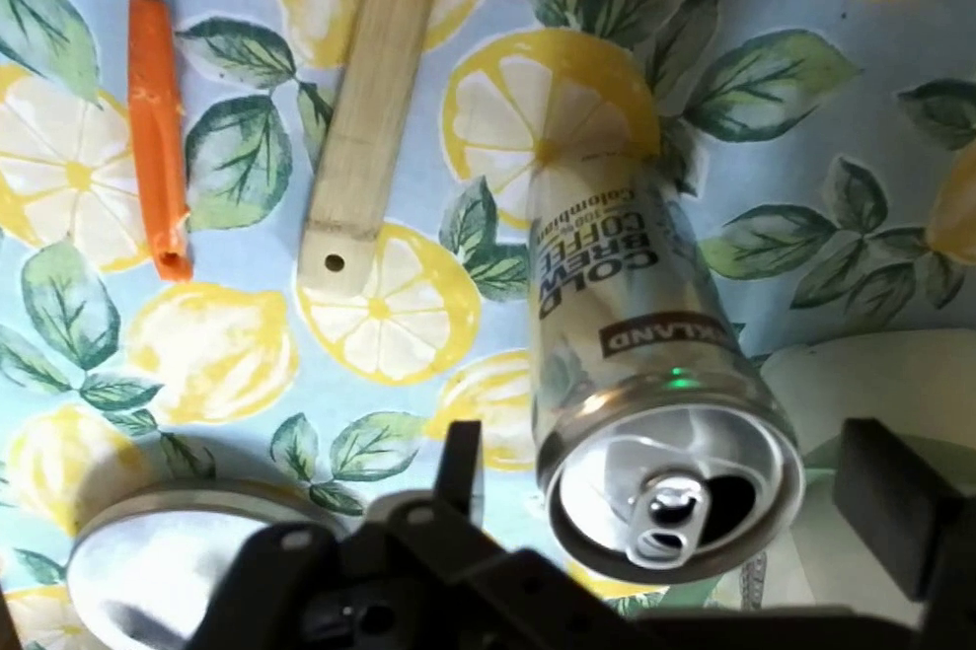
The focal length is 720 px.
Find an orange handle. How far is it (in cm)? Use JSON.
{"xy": [157, 137], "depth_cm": 24.6}
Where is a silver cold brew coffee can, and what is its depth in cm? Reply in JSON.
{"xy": [634, 286], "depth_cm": 16.8}
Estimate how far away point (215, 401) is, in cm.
32.6
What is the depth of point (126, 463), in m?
0.347
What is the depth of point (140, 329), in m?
0.303
